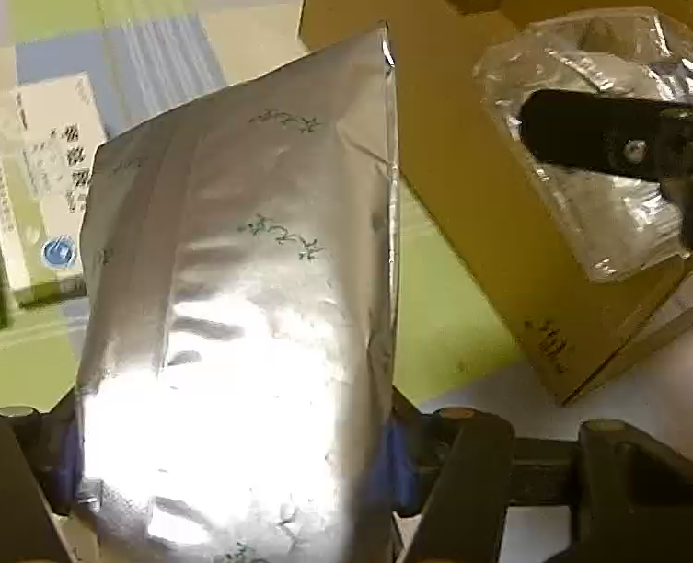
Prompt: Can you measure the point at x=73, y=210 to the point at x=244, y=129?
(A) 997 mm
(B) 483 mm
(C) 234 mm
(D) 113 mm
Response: C

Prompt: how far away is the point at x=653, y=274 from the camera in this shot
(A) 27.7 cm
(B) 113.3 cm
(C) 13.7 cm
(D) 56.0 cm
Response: A

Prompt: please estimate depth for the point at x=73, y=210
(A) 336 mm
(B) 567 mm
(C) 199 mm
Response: A

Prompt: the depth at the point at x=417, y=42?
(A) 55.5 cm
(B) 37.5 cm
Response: B

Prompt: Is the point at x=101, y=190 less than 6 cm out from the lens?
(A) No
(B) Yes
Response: A

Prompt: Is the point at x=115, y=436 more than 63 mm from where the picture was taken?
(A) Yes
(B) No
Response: A

